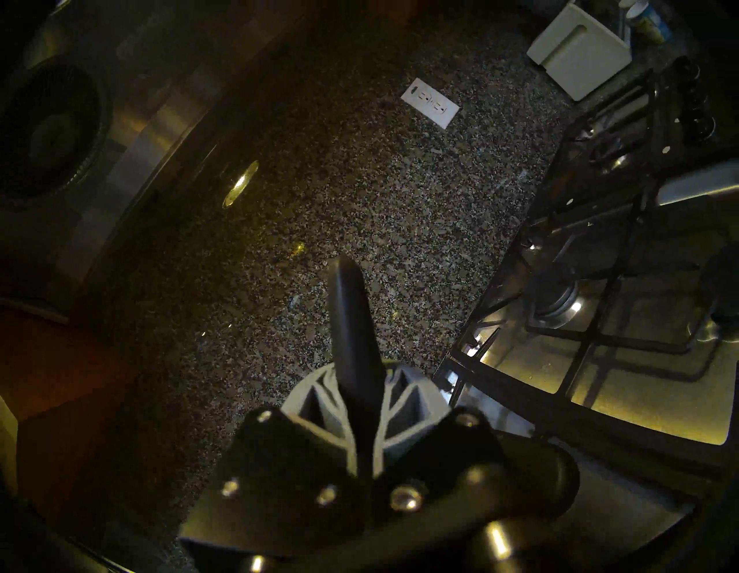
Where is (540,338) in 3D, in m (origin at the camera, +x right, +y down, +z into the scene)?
(0.208, 0.065, 0.316)

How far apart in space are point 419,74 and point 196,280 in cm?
61.0

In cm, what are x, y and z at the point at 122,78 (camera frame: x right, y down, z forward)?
(-34.5, -29.3, 30.2)

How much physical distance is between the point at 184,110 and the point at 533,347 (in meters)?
0.64

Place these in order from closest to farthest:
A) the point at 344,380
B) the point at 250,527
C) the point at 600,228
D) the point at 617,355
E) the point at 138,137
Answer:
the point at 250,527 < the point at 344,380 < the point at 617,355 < the point at 600,228 < the point at 138,137

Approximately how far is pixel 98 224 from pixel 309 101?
1.447ft

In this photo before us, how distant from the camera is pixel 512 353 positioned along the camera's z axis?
0.35 m

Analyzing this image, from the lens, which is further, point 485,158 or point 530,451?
point 485,158

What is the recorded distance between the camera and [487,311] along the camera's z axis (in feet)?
1.48

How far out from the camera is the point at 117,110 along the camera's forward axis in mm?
329

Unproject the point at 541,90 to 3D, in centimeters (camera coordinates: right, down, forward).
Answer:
(43.9, -48.2, 60.2)

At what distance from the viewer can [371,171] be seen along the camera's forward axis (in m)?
0.53

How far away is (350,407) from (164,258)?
0.52 m

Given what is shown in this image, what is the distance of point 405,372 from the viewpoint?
0.350 feet

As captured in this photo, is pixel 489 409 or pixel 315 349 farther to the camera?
pixel 315 349

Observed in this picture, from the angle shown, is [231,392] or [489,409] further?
[231,392]

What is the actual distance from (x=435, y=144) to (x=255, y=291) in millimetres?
454

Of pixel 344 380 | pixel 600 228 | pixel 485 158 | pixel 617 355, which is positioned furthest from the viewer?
pixel 485 158

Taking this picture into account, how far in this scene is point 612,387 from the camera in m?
0.22

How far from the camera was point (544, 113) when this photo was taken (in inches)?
23.52

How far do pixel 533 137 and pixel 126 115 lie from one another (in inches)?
31.34

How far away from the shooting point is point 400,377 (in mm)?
105

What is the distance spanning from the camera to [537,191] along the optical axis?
0.53 metres
